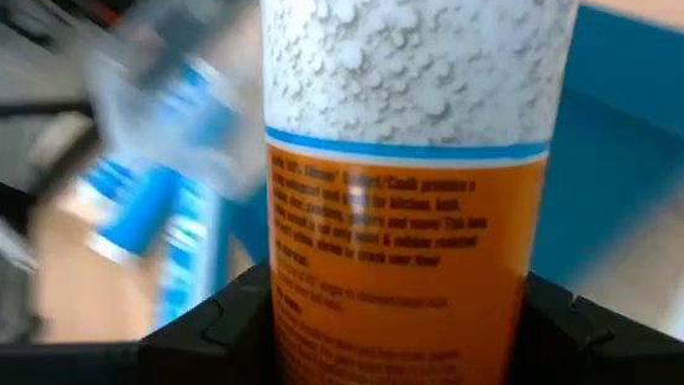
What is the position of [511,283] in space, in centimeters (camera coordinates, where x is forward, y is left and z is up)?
(6.6, -2.8, -1.5)

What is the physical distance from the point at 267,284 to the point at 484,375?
1.67 inches

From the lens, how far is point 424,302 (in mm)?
61

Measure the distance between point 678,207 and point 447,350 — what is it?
22.2 centimetres

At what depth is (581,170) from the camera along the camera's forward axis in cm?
24.6

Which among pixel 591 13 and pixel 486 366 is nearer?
pixel 486 366

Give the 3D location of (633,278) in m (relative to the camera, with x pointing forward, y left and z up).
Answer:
(0.209, -0.151, -0.045)

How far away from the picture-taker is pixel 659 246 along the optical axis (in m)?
0.209

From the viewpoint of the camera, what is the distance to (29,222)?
59.6cm

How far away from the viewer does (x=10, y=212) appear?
578 millimetres

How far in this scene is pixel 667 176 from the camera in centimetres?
22.2

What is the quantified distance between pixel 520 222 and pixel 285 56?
44 millimetres

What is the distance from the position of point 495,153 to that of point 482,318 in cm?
2.6

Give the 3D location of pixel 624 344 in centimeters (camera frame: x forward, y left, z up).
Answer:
(5.8, -4.1, -2.2)

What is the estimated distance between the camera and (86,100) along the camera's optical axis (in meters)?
0.574

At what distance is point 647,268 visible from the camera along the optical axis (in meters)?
0.208

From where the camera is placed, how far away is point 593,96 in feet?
0.863

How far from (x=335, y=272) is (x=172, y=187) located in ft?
1.383

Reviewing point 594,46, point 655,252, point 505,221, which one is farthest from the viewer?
point 594,46

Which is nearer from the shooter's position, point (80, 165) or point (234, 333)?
point (234, 333)

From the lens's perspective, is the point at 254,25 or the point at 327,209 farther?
the point at 254,25

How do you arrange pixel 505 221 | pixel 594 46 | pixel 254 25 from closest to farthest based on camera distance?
pixel 505 221, pixel 594 46, pixel 254 25

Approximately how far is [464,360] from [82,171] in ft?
2.208
